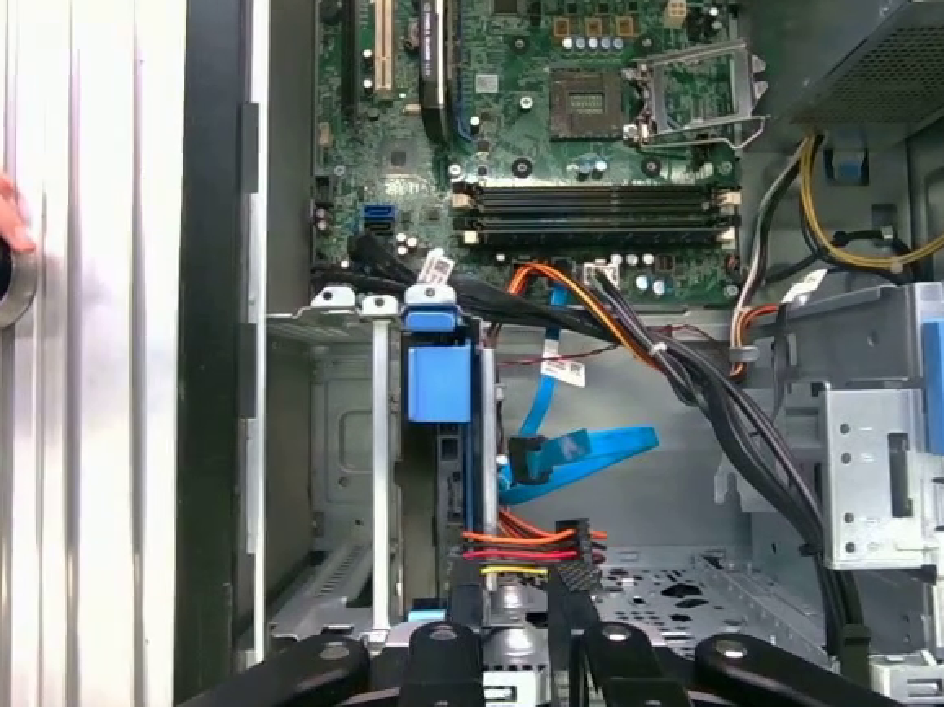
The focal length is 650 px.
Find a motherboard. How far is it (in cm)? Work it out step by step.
Position in the image: (560, 106)
Opposite edges: (317, 127), (757, 127)
Size in pixels = 757 - 317 = 440 px
Physical size ~ 24.7 cm
Distance = focal length * physical size / size in pixels = 650 * 24.7 / 440 = 36.5 cm
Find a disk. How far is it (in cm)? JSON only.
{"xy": [441, 434], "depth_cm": 23.0}
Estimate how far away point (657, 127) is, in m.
0.367
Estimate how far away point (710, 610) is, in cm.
29.9
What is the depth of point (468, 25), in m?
0.381
